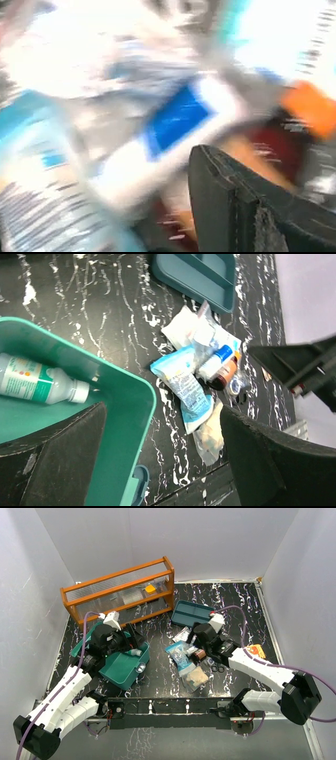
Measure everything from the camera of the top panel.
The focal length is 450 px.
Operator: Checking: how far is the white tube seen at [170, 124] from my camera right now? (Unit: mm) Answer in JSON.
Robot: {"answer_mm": 213}
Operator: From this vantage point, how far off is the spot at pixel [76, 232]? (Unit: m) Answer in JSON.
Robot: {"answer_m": 0.246}
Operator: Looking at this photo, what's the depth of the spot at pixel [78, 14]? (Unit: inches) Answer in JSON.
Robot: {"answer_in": 8.6}
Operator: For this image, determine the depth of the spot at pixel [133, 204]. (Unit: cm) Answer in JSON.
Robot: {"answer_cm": 23.4}
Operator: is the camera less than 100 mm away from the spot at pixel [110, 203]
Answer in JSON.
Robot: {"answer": false}
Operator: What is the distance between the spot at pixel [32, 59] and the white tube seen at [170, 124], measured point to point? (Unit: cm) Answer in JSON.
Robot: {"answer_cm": 7.9}
